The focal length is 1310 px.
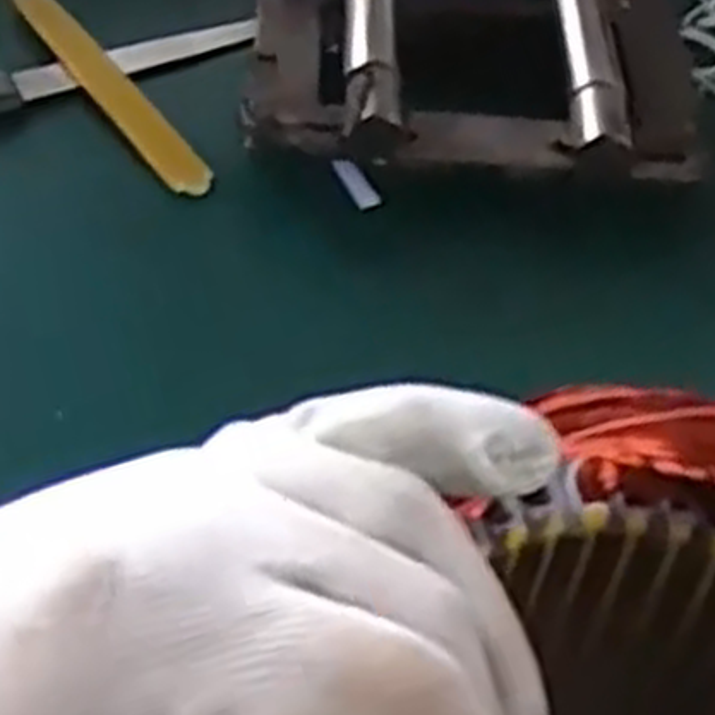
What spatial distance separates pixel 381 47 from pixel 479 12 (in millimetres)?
71

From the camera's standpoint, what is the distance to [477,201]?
1.833ft

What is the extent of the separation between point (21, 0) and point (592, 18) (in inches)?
10.99

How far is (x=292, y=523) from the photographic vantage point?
230 mm

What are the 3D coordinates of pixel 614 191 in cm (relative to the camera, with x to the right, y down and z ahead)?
(10.6, -6.9, 54.6)

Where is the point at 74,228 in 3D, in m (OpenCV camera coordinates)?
(-0.124, -0.056, 0.562)

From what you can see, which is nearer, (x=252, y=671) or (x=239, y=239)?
(x=252, y=671)

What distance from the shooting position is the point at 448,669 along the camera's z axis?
212 millimetres

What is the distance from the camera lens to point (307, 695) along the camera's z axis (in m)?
0.205

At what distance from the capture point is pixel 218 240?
0.571 m

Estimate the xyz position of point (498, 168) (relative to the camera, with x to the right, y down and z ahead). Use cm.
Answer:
(5.9, -8.0, 55.1)

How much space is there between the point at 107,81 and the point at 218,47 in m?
0.066

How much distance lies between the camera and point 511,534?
293 mm

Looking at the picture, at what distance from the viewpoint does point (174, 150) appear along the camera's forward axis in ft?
1.867

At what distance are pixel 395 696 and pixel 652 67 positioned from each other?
0.455 m

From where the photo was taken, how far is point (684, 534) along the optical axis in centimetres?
30.0

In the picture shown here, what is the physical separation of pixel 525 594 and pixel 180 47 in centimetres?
39.4

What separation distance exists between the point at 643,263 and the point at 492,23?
0.143 meters

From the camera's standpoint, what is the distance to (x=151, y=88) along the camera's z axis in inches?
24.04
